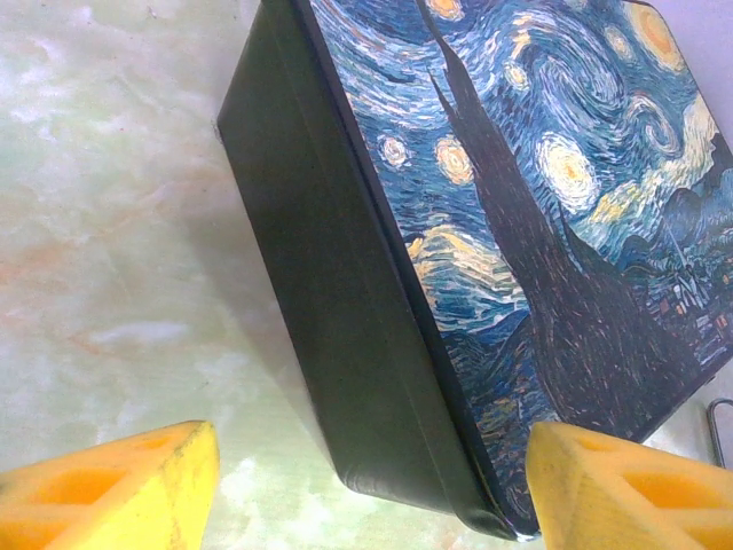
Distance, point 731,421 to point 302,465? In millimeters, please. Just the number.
332
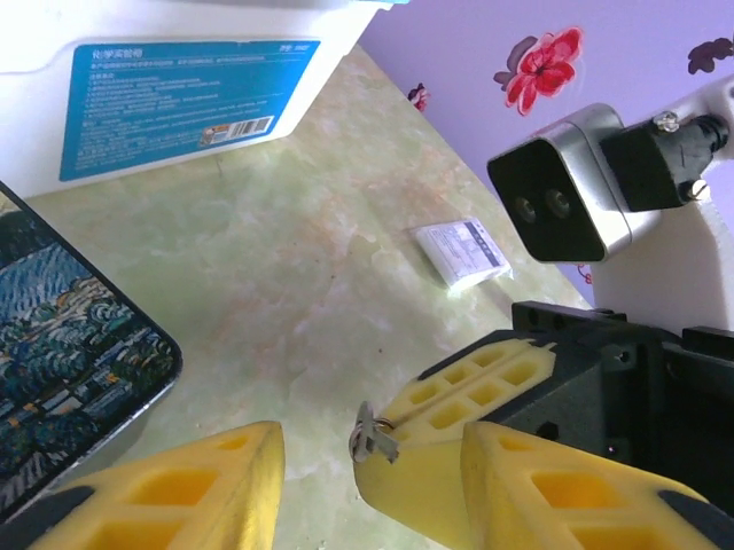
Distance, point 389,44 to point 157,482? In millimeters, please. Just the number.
755
